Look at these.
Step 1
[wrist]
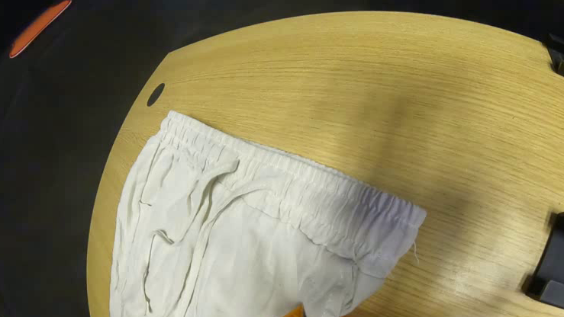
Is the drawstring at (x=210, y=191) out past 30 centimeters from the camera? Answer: No.
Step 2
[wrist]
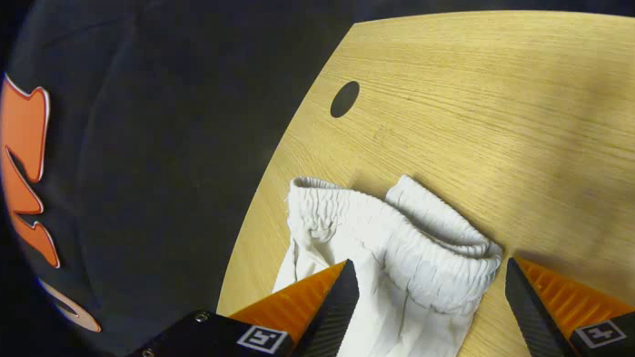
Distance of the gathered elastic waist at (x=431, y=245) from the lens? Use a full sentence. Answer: Relative to the camera, the gathered elastic waist at (x=431, y=245) sits at a depth of 15.4 centimeters.
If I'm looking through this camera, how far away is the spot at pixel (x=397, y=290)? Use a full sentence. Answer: The spot at pixel (x=397, y=290) has a depth from the camera of 17.2 centimeters.
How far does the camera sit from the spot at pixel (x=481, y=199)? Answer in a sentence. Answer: The camera's distance to the spot at pixel (x=481, y=199) comes out to 16.2 centimeters.
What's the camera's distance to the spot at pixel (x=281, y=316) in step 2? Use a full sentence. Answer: Relative to the camera, the spot at pixel (x=281, y=316) in step 2 sits at a depth of 10.2 centimeters.
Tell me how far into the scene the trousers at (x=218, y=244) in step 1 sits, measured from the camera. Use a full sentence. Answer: Relative to the camera, the trousers at (x=218, y=244) in step 1 sits at a depth of 18.3 centimeters.
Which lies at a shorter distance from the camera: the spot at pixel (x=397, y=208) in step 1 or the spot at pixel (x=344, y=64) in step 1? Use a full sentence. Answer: The nearer to the camera, of the spot at pixel (x=397, y=208) in step 1 and the spot at pixel (x=344, y=64) in step 1, is the spot at pixel (x=397, y=208) in step 1.
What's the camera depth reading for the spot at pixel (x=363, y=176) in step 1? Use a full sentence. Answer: The spot at pixel (x=363, y=176) in step 1 sits 14.9 centimeters from the camera.
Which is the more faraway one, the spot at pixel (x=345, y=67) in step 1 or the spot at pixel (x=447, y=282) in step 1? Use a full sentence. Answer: Of the spot at pixel (x=345, y=67) in step 1 and the spot at pixel (x=447, y=282) in step 1, the one sitting further away is the spot at pixel (x=345, y=67) in step 1.
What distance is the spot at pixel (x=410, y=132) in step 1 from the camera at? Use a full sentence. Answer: The spot at pixel (x=410, y=132) in step 1 has a depth from the camera of 14.3 centimeters.
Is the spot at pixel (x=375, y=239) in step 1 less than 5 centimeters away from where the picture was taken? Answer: No.
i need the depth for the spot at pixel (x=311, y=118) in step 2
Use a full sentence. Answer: The depth at the spot at pixel (x=311, y=118) in step 2 is 43.6 centimeters.
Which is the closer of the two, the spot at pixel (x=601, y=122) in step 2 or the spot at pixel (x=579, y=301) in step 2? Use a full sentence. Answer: Of the spot at pixel (x=601, y=122) in step 2 and the spot at pixel (x=579, y=301) in step 2, nearest the camera position is the spot at pixel (x=579, y=301) in step 2.
